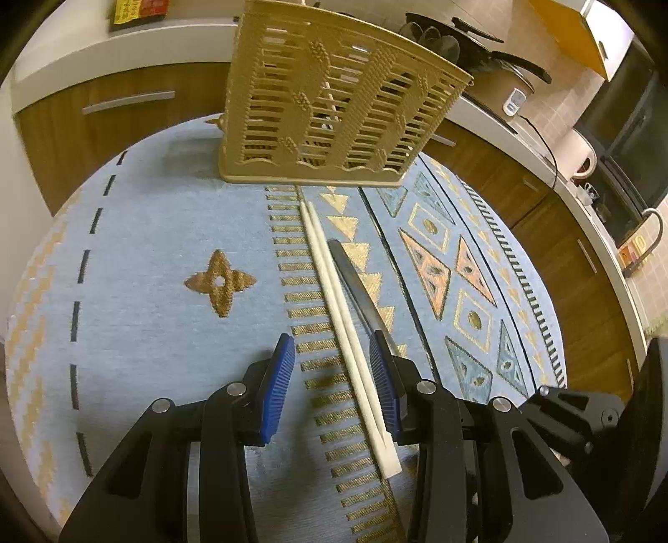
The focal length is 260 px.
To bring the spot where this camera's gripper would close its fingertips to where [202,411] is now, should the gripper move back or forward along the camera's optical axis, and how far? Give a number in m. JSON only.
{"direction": "back", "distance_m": 0.061}

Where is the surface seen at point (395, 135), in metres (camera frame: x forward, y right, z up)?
(0.194, 0.054, 0.122)

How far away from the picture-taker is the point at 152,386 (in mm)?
103

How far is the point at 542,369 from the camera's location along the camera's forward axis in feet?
0.676

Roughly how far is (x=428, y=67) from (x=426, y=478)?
226 millimetres

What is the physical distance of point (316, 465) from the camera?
0.111 meters

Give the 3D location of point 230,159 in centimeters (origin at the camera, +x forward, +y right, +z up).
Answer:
(17.5, -8.1, 9.2)

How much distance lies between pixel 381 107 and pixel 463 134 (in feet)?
1.153

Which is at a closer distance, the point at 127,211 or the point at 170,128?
the point at 127,211

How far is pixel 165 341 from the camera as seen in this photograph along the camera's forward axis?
0.386 feet

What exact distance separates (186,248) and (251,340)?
0.076 meters

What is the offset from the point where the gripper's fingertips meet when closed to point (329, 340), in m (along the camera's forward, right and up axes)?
(0.021, -0.002, -0.003)

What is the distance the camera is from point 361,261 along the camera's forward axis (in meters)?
0.191

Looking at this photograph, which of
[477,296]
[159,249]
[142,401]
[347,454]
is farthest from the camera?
[477,296]

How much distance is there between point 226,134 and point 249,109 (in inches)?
1.08

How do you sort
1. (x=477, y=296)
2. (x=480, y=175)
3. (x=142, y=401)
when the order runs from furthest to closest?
(x=480, y=175) → (x=477, y=296) → (x=142, y=401)

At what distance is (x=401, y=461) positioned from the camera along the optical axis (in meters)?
0.124

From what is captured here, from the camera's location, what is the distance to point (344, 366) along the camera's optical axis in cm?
14.7

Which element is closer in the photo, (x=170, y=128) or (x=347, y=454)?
(x=347, y=454)

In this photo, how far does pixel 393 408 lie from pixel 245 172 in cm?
19.4

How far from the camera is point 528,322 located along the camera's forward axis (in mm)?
233

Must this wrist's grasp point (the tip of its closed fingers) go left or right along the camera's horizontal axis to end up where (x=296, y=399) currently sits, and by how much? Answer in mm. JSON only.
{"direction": "left", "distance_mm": 20}

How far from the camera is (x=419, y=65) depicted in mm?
130

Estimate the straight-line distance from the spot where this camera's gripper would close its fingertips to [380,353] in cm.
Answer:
3.5

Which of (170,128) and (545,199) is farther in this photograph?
(545,199)

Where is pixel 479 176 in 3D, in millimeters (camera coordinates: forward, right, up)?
(533, 367, 254)

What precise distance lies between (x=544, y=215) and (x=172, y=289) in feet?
3.683
